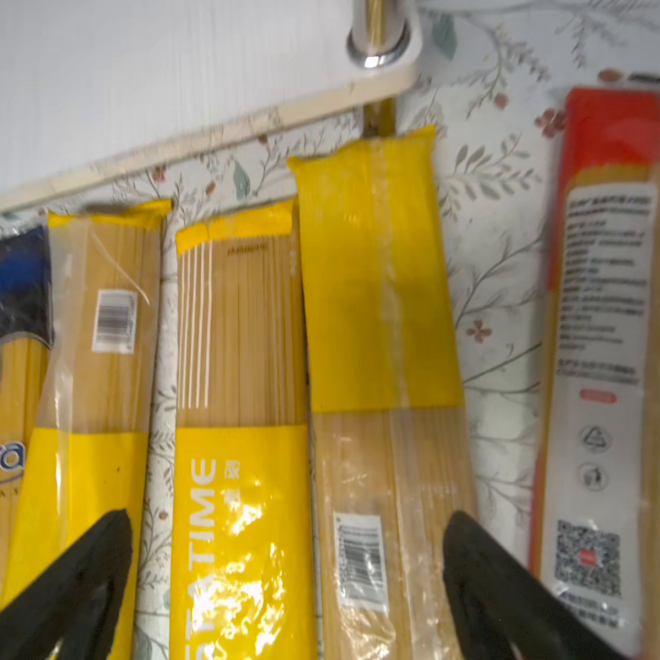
Which side of the red bag at (658, 353) is the PASTATIME bag at (235, 353) on in the image, left or right?
A. left
B. right
A

If the camera-carrying gripper advances 40 millimeters, do the fingertips stop short of the point even with the red bag at (658, 353)?
A. No
B. Yes
B

would the gripper's fingertips end up beyond the PASTATIME bag at (235, 353) after going 200 millimeters forward?
A. Yes
B. No
A

